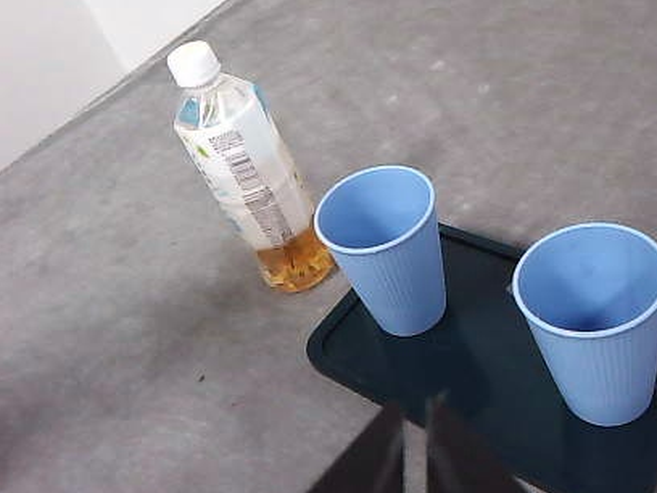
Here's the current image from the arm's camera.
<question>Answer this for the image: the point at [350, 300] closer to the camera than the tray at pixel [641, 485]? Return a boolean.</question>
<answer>False</answer>
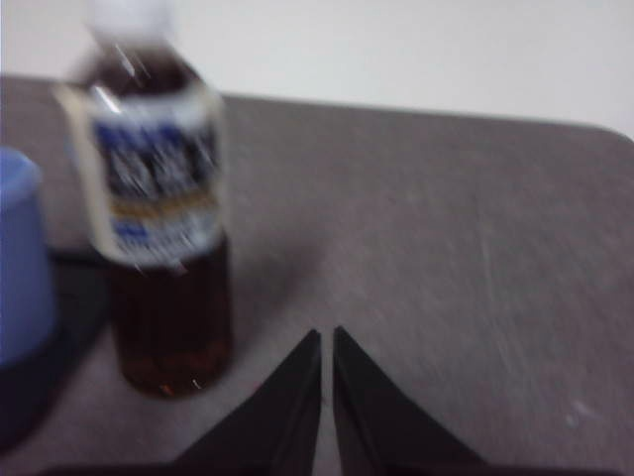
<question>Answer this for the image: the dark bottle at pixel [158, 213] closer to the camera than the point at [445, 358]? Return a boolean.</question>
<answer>True</answer>
